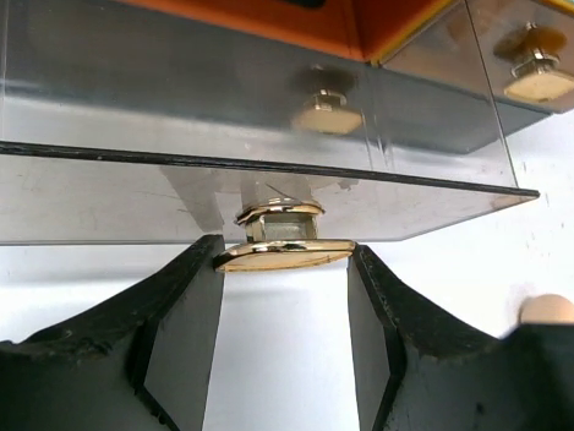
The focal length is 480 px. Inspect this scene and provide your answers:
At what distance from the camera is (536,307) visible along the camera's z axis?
1.149ft

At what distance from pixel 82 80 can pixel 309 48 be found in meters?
0.104

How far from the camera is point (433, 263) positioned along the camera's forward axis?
338mm

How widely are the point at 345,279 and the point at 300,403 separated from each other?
0.243 m

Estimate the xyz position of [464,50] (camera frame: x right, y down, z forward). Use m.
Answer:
(0.087, -0.081, 0.229)

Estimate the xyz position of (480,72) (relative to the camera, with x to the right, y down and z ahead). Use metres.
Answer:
(0.104, -0.077, 0.251)

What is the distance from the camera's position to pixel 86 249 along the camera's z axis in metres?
0.226

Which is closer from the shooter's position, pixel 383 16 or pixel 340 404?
pixel 340 404

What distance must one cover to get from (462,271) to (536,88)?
152 mm

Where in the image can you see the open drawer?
(157, 178)

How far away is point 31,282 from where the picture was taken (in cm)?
21.2

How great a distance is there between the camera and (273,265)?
0.121m

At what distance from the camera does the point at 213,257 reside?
0.432ft

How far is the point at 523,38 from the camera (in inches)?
8.74

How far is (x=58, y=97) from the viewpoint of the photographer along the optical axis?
229 mm

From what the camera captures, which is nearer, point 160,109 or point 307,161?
point 160,109

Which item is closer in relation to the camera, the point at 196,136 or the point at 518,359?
the point at 518,359

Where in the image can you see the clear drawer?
(218, 172)

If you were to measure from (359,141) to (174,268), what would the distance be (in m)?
0.238
